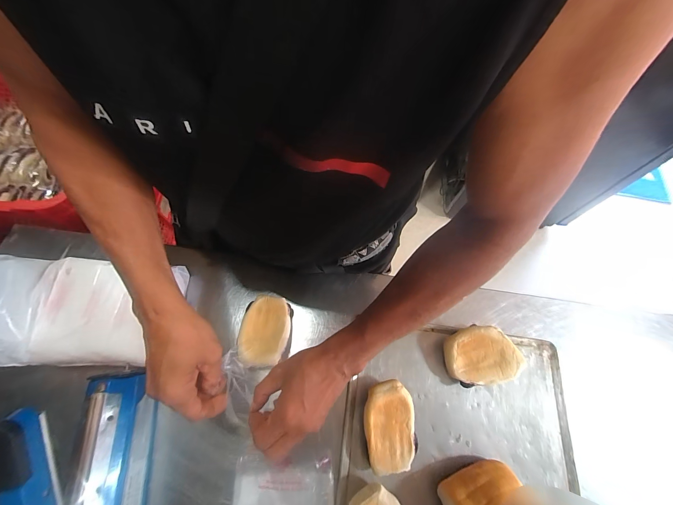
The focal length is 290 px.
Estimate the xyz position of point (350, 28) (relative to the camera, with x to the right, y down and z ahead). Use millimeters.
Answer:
(7, -106, 136)

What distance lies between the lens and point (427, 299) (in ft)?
1.014

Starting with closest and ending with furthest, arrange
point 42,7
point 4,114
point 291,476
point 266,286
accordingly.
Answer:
point 42,7, point 291,476, point 266,286, point 4,114

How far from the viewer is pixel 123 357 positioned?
406 millimetres

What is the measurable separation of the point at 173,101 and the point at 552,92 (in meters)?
0.231

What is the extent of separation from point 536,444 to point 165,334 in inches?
20.52

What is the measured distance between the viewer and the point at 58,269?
0.442 m

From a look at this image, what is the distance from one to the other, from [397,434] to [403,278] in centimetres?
22.9

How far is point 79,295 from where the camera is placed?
426 millimetres

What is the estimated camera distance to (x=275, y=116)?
187mm

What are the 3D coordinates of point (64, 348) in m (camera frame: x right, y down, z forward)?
(-0.378, 0.133, 0.399)

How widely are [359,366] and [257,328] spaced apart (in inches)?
7.26

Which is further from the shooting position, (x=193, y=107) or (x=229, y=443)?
(x=229, y=443)

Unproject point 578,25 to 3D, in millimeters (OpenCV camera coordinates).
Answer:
(111, -104, 131)

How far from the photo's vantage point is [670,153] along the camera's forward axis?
93.4cm

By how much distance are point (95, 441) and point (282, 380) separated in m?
0.236

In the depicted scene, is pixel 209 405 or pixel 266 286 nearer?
pixel 209 405

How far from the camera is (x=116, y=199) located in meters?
0.280

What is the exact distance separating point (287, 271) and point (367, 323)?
0.221 meters

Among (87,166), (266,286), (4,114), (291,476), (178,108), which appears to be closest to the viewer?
(178,108)

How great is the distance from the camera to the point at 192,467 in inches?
15.76

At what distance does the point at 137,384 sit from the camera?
38.8 cm
